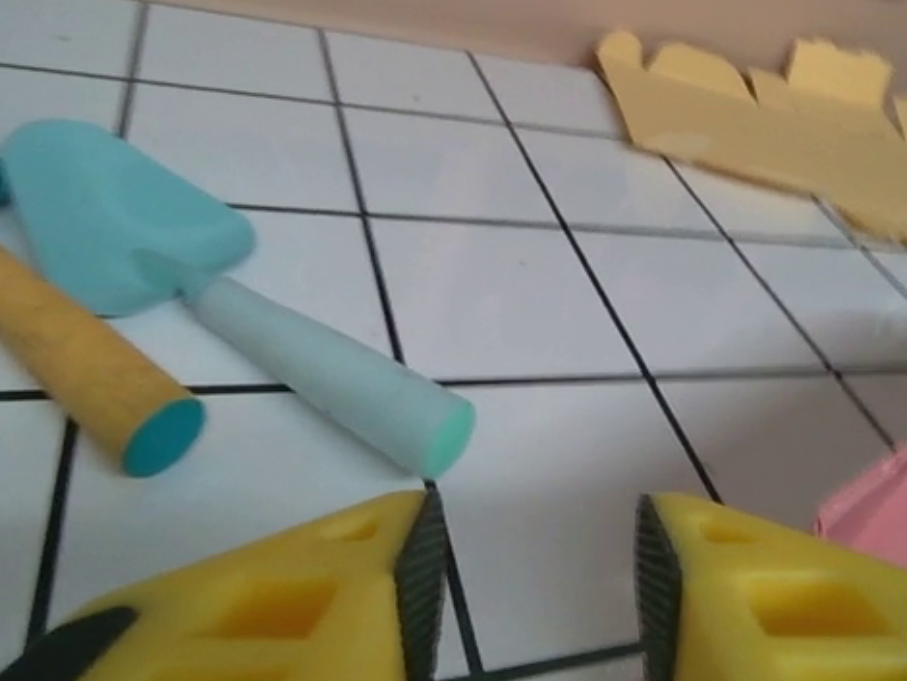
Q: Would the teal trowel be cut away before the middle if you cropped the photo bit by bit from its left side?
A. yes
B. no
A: A. yes
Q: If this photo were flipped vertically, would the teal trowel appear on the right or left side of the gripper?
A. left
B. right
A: A. left
